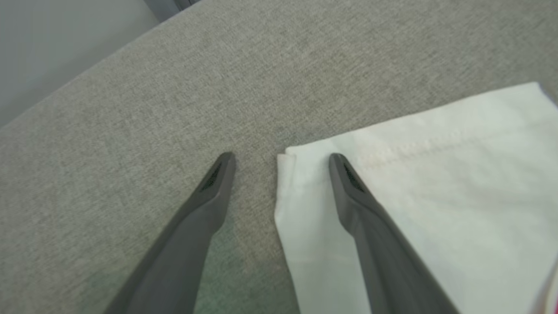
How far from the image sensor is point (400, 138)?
3.97 inches

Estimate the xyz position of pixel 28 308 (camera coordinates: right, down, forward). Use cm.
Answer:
(-10.2, 6.2, 9.0)

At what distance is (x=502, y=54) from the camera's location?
0.107 meters

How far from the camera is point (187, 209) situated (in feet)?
0.251

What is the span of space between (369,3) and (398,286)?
132mm

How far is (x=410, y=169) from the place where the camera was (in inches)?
3.90

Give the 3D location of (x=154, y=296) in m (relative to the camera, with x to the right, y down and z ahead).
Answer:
(-0.030, 0.034, 0.057)

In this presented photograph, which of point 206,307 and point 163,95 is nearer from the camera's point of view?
point 206,307

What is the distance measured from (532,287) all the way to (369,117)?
0.087 meters

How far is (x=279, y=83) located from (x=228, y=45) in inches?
1.48

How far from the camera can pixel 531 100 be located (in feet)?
0.331

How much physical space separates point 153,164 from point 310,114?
0.244 ft

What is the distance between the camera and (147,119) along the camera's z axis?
11.4 centimetres

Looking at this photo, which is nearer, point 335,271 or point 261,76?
point 335,271

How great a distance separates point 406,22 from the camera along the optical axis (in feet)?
0.377

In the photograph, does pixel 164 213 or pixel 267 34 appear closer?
pixel 164 213

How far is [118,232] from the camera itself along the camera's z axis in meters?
0.098

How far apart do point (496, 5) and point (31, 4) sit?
0.456 metres

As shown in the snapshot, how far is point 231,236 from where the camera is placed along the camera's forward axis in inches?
3.75

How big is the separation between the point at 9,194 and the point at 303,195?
141 millimetres

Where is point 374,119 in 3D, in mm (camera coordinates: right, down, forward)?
(42, -16, 104)
